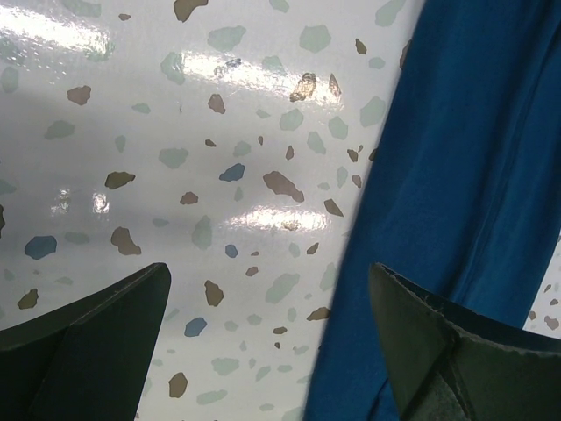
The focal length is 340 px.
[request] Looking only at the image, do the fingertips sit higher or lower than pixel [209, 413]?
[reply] The fingertips are higher in the image.
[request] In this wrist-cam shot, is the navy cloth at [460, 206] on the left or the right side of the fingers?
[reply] The navy cloth at [460, 206]? right.
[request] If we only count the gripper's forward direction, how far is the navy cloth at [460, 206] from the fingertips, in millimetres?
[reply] About 92 millimetres along the axis.
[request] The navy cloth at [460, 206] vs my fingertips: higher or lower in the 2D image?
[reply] The navy cloth at [460, 206] is higher in the 2D image.
